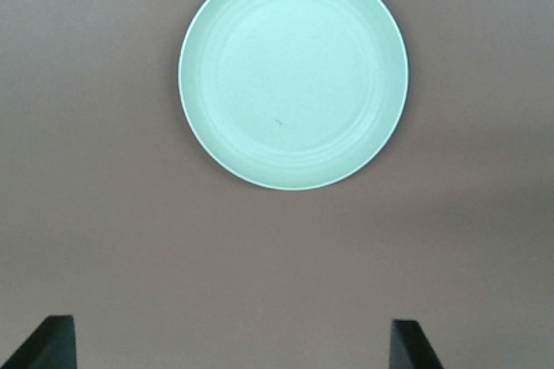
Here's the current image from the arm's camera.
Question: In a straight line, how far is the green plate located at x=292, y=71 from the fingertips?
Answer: 402 mm

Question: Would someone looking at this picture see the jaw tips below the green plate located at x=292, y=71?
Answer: yes

